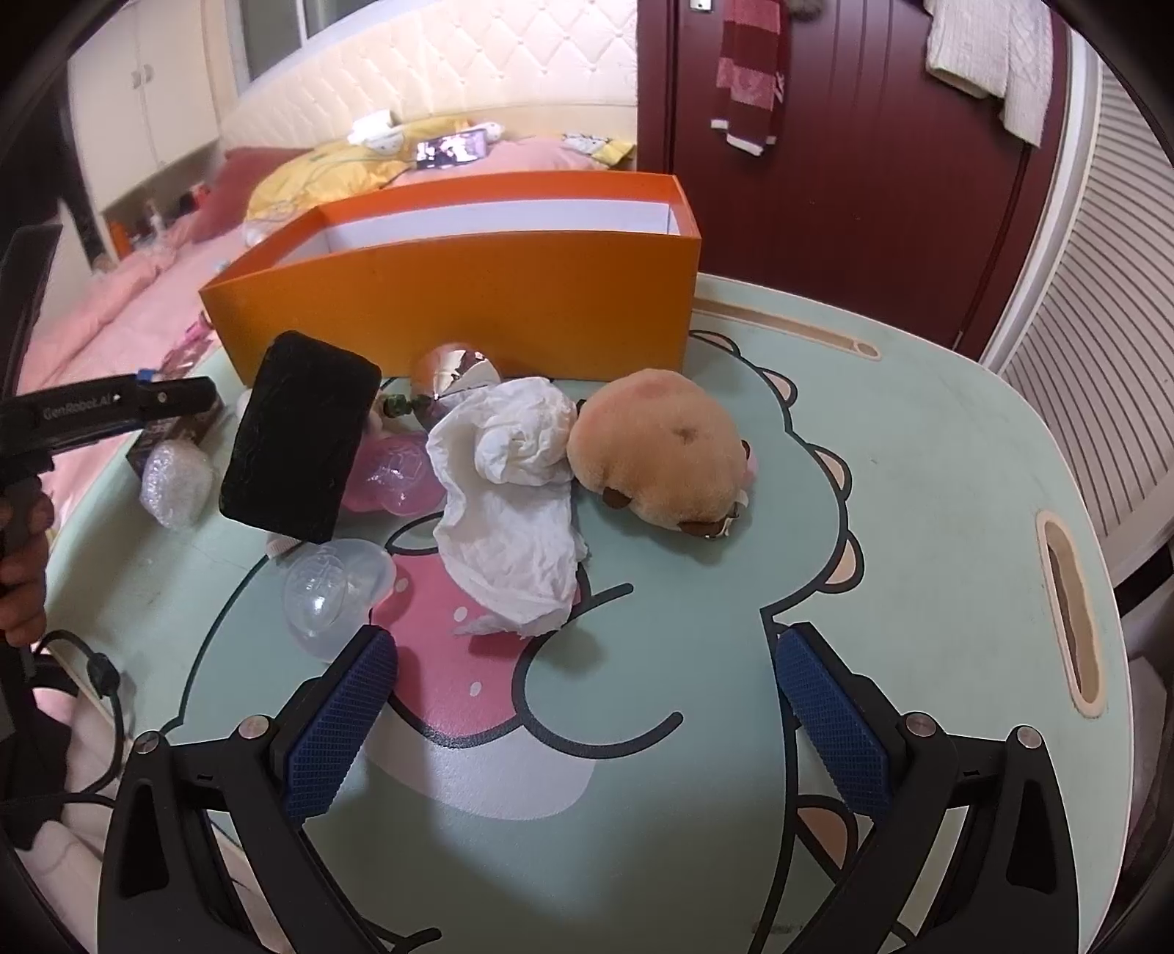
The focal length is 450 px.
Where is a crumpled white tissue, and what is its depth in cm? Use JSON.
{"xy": [507, 507], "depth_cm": 12.4}
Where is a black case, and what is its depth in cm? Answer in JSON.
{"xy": [301, 441], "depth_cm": 10.9}
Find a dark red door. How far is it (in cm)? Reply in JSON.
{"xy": [844, 184], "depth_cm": 56.9}
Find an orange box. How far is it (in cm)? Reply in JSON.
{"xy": [470, 309], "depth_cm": 16.0}
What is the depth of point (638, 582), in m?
0.130
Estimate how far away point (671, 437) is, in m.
0.117
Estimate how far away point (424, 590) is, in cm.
12.7
